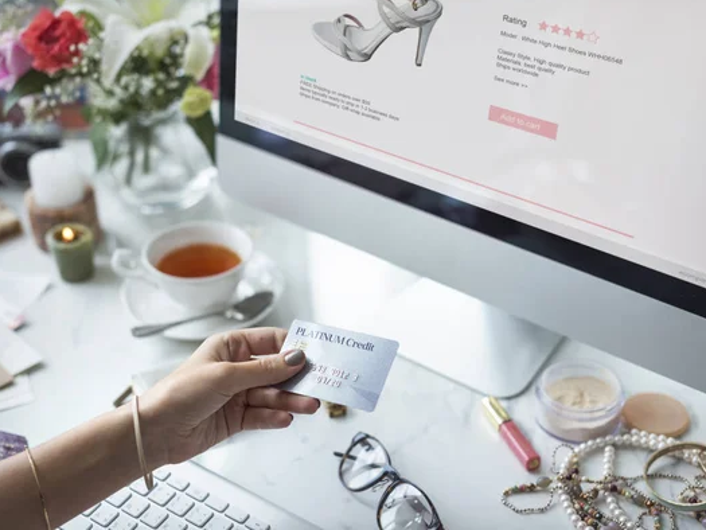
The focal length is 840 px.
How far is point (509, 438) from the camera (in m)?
0.804
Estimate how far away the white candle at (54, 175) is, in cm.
102.1
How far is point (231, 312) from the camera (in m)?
0.935
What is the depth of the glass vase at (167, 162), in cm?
113.3
